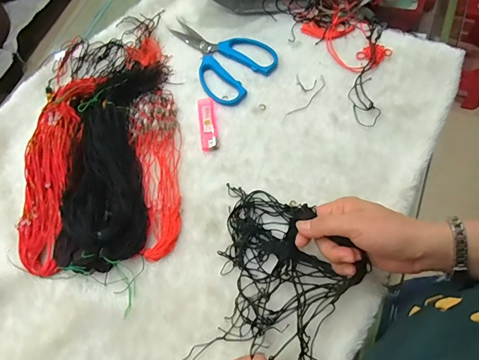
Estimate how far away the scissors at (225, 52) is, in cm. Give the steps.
Edge pixels: (178, 20), (246, 95)
True span across the line of sight: about 15.3 cm
Apparent span = sqrt((246 - 178)^2 + (95 - 20)^2) = 101 px
Focal length: about 370 px
Distance = focal length * true span / apparent span = 370 * 15.3 / 101 = 56.0 cm
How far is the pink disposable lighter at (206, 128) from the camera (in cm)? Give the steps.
Edge pixels: (205, 98), (210, 151)
True span across the line of sight: about 7.4 cm
Apparent span = sqrt((210 - 205)^2 + (151 - 98)^2) = 53 px
Distance = focal length * true span / apparent span = 370 * 7.4 / 53 = 51.7 cm
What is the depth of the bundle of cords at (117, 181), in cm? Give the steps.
Edge pixels: (135, 64), (103, 272)
True span across the line of sight: about 27.1 cm
Apparent span = sqrt((135 - 103)^2 + (272 - 64)^2) = 210 px
Distance = focal length * true span / apparent span = 370 * 27.1 / 210 = 47.7 cm
